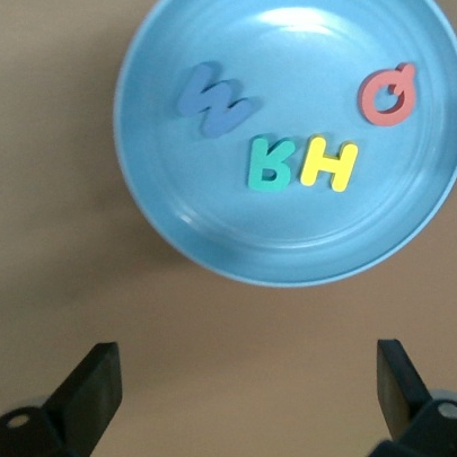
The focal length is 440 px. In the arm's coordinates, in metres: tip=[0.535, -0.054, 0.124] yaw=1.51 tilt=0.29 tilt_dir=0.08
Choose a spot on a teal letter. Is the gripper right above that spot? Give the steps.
Teal letter: at (267, 160)
Going straight down, the gripper lands at: (250, 204)
Gap right in the picture ≈ 0.011 m
Gap up in the picture ≈ 0.031 m
Picture right, in the arm's axes = (cos(yaw), sin(yaw)) = (cos(1.51), sin(1.51)) = (0.061, 0.998)
Picture up, in the arm's axes = (-sin(yaw), cos(yaw)) = (-0.998, 0.061)
Move = gap right × picture right + gap up × picture up = 0.011 × (0.061, 0.998) + 0.031 × (-0.998, 0.061) = (-0.030, 0.013) m
Target = tip + move = (0.535, -0.054) + (-0.030, 0.013) = (0.505, -0.041) m
Length of the move = √((-0.030)² + 0.013²) = 0.033 m
Lined up (within 0.02 m)? 0.033 ≥ 0.02, so no
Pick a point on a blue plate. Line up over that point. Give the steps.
Blue plate: at (292, 22)
Going straight down, the gripper lands at: (250, 204)
Gap right in the picture ≈ 0.027 m
Gap up in the picture ≈ 0.110 m
Picture right, in the arm's axes = (cos(yaw), sin(yaw)) = (cos(1.51), sin(1.51)) = (0.061, 0.998)
Picture up, in the arm's axes = (-sin(yaw), cos(yaw)) = (-0.998, 0.061)
Move = gap right × picture right + gap up × picture up = 0.027 × (0.061, 0.998) + 0.110 × (-0.998, 0.061) = (-0.108, 0.034) m
Target = tip + move = (0.535, -0.054) + (-0.108, 0.034) = (0.427, -0.020) m
Length of the move = √((-0.108)² + 0.034²) = 0.113 m
Lined up already (within 0.02 m)? 0.113 ≥ 0.02, so no
